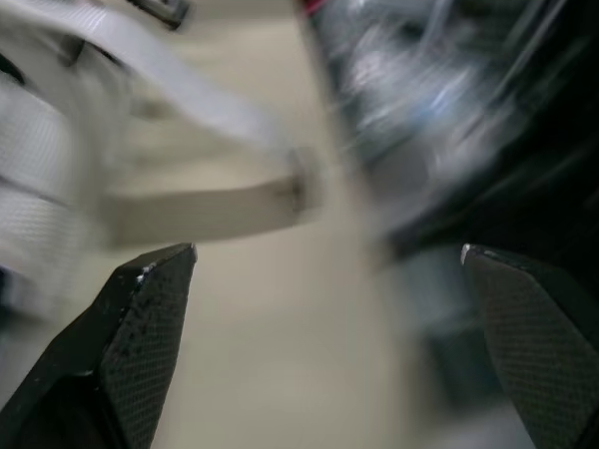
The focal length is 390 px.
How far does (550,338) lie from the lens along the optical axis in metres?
0.07

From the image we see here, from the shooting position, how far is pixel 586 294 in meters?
0.07

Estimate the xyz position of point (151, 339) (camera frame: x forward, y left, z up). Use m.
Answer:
(0.071, 0.027, -0.021)

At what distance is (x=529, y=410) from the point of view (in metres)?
0.07

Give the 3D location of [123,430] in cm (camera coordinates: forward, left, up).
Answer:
(6.1, 2.8, -3.3)

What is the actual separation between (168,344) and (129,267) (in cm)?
1.8

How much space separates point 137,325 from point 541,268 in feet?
0.25

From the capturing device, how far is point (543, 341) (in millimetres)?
71

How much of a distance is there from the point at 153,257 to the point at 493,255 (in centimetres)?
7.5

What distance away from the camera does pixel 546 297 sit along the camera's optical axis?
0.229 feet

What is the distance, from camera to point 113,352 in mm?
58

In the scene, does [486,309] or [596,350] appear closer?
[596,350]

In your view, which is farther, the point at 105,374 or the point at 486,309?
the point at 486,309

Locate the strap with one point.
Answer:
(202, 212)

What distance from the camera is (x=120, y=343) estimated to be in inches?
2.38

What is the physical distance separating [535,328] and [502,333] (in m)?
0.01

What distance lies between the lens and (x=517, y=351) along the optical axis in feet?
0.26
